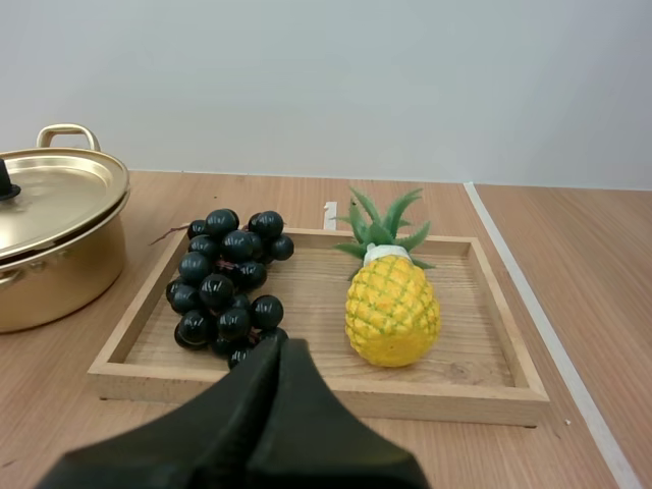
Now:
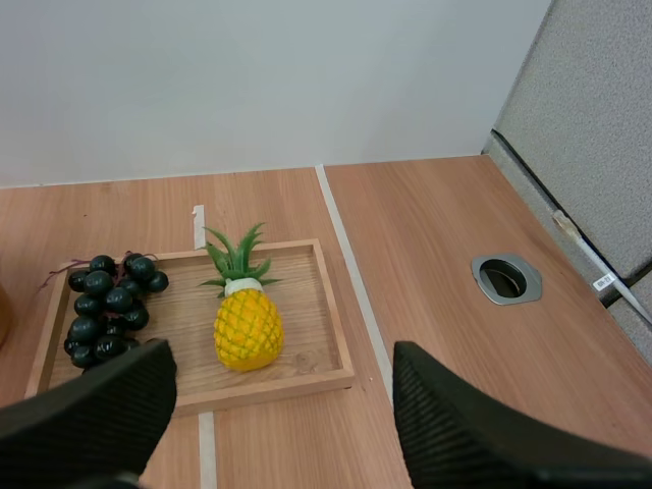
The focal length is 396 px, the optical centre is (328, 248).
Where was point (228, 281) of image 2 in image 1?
[370, 247]
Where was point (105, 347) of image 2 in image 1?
[212, 287]
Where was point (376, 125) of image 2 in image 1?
[544, 139]
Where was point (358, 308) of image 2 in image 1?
[533, 326]
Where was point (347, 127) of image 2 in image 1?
[509, 138]
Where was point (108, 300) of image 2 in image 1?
[227, 241]
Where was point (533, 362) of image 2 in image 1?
out of view
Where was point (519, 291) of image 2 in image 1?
out of view
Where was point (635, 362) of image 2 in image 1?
out of view
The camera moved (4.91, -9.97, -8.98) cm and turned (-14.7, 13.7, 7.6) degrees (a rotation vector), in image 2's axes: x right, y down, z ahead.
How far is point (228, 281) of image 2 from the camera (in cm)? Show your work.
In image 1: (370, 247)
Lens distortion: small
Corrected for the turn = (370, 247) rotated by (14.7, -13.7, -7.6) degrees = (267, 143)
Shift in y = 143 - 281 = -138 px
Pixels from centre = 143 - 248 = -105 px
Depth = (focal length × move down - pixels from centre × move ahead) / shift = (396 × (-9.97) - (-105) × (-8.98)) / (-138) = (-3948.12 - 942.9) / (-138) = -4891.02 / (-138) = 35.4 cm
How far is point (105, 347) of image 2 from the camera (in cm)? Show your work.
In image 1: (212, 287)
Lens distortion: small
Corrected for the turn = (212, 287) rotated by (14.7, -13.7, -7.6) degrees = (99, 207)
Shift in y = 207 - 347 = -140 px
Pixels from centre = 207 - 248 = -41 px
Depth = (focal length × move down - pixels from centre × move ahead) / shift = (396 × (-9.97) - (-41) × (-8.98)) / (-140) = (-3948.12 - 368.18) / (-140) = -4316.3 / (-140) = 30.8 cm
